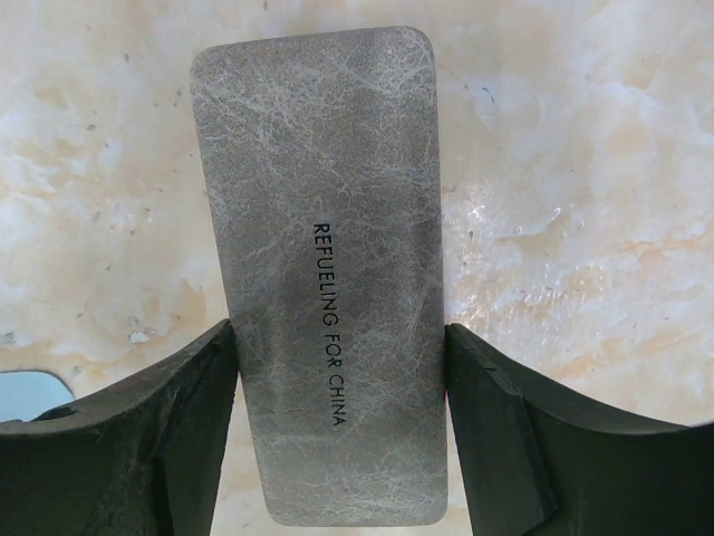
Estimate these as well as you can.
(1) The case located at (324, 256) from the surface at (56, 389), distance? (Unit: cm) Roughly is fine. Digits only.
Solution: 15
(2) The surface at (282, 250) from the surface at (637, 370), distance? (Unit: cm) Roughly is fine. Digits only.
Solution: 15
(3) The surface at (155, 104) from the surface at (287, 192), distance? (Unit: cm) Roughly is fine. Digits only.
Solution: 8
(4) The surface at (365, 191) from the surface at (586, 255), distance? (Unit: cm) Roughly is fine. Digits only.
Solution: 10
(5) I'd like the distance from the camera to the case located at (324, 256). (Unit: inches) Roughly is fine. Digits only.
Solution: 5
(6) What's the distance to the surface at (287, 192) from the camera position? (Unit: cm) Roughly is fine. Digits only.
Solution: 12
